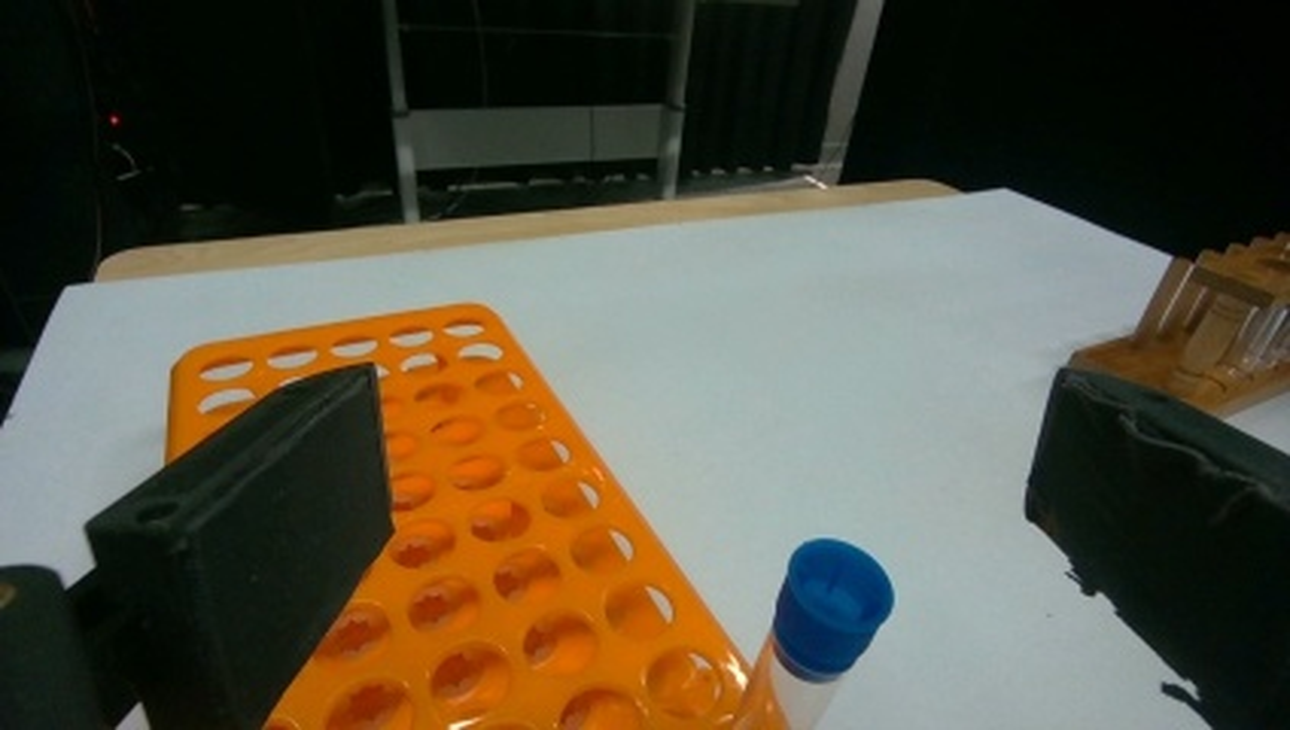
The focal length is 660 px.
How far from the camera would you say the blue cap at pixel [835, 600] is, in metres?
0.100 m.
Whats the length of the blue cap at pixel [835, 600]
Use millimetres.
21 mm.
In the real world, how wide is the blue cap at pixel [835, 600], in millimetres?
15 mm.
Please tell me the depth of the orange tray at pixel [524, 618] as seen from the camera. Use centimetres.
16.9 cm.
